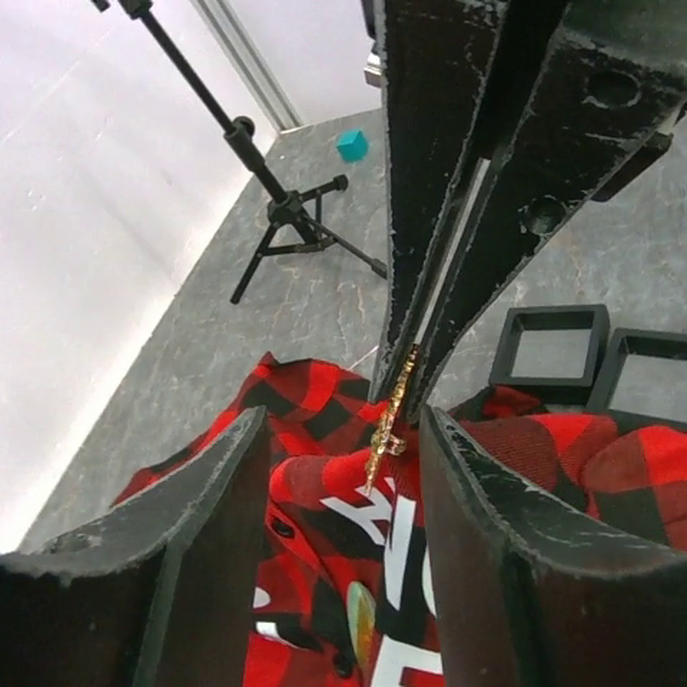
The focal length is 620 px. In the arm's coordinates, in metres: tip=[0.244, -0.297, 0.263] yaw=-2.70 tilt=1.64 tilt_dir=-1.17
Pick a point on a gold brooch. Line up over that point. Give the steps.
Gold brooch: at (387, 444)
Spot straight below the gripper: (591, 685)
Offset right in the picture ~ 0.000 m
Offset up in the picture ~ 0.009 m
Picture right, in the arm's axes = (cos(yaw), sin(yaw)) = (cos(-2.70), sin(-2.70)) = (-0.904, -0.427)
Picture up, in the arm's axes = (-sin(yaw), cos(yaw)) = (0.427, -0.904)
Move = offset right * picture right + offset up * picture up = 0.000 * (-0.904, -0.427) + 0.009 * (0.427, -0.904) = (0.004, -0.008) m
Target = tip + move = (0.244, -0.297) + (0.004, -0.008) = (0.248, -0.305) m
Distance to move = sqrt(0.004**2 + (-0.008)**2) = 0.009 m
Lined up already (within 0.02 m)? 0.009 < 0.02, so yes
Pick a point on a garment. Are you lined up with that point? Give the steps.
Garment: at (653, 480)
Spot straight below the gripper: (591, 685)
Offset right in the picture ~ 0.061 m
Offset up in the picture ~ 0.032 m
Picture right, in the arm's axes = (cos(yaw), sin(yaw)) = (cos(-2.70), sin(-2.70)) = (-0.904, -0.427)
Picture up, in the arm's axes = (-sin(yaw), cos(yaw)) = (0.427, -0.904)
Move = offset right * picture right + offset up * picture up = 0.061 * (-0.904, -0.427) + 0.032 * (0.427, -0.904) = (-0.041, -0.055) m
Target = tip + move = (0.244, -0.297) + (-0.041, -0.055) = (0.203, -0.352) m
Distance to move = sqrt((-0.041)**2 + (-0.055)**2) = 0.069 m
Lined up (within 0.02 m)? 0.069 >= 0.02, so no
